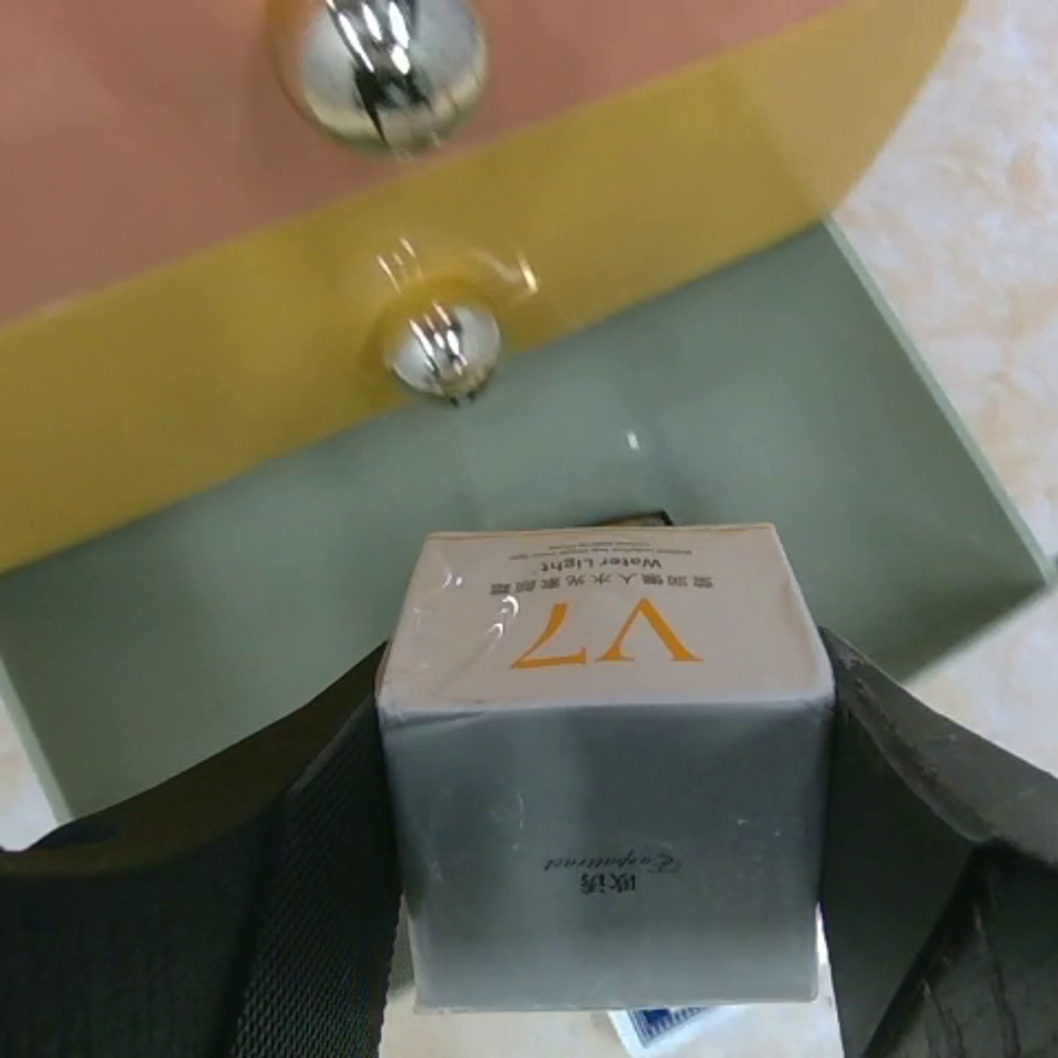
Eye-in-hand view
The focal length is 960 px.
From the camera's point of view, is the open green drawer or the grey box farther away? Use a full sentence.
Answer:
Between the grey box and the open green drawer, the greater distance from the camera belongs to the open green drawer.
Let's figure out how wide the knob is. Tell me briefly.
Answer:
To fit around the knob, the fingers should spread 1.7cm.
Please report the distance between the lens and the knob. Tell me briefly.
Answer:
Along the camera's viewing axis, the knob is 16.3cm out.
